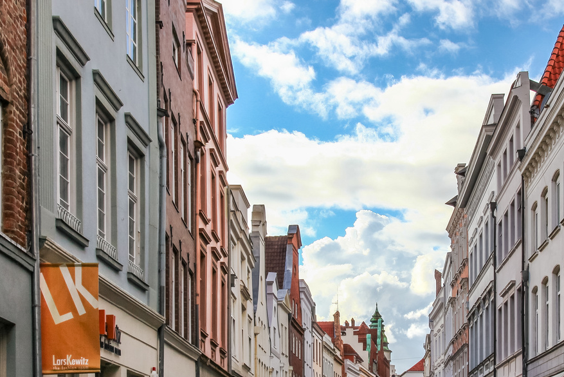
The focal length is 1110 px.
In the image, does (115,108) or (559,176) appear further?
(559,176)

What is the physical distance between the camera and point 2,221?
14061 mm

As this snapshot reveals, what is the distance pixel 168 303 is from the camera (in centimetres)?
2591

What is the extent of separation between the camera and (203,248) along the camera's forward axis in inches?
1337

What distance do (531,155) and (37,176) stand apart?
23.3 m

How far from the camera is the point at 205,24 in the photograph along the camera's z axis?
34829 mm

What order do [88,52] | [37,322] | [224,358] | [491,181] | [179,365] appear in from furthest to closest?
[491,181], [224,358], [179,365], [88,52], [37,322]

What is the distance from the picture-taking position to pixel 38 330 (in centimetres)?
1439

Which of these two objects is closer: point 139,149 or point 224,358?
point 139,149

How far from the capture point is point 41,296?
48.2 ft

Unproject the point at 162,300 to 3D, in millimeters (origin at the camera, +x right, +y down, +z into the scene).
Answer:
(-2550, 2394, 23865)

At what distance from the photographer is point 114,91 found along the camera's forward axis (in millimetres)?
19779

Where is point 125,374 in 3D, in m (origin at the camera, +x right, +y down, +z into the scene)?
(-2.84, 3.37, 20.31)

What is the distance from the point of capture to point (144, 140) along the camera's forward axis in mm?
22555

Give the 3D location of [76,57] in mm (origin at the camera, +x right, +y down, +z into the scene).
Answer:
(-3111, -1973, 17202)

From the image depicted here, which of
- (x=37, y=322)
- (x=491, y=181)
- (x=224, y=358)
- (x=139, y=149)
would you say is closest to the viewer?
(x=37, y=322)

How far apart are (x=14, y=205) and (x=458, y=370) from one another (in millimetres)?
53256

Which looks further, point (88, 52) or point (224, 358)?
point (224, 358)

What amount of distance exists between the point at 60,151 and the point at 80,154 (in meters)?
0.75

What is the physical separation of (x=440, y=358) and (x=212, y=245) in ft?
153

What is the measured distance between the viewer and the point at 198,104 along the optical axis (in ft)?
109

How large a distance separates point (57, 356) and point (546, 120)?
21.0 meters

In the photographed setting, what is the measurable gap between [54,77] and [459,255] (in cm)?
4958
